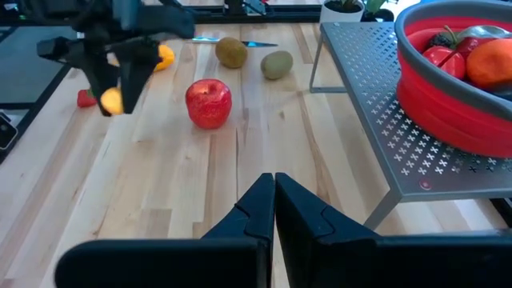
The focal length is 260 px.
Could you tell me the width of the red apple? Give it in cm.
=> 7.0
What distance separates the strawberry from the camera? Give it in cm.
=> 47.5
How far is the red apple from where the picture was taken? Give it in cm.
=> 40.6
What depth does the camera see the knife at? Give it in cm.
=> 64.3
The grey perforated rack — depth? Give it in cm.
=> 23.1
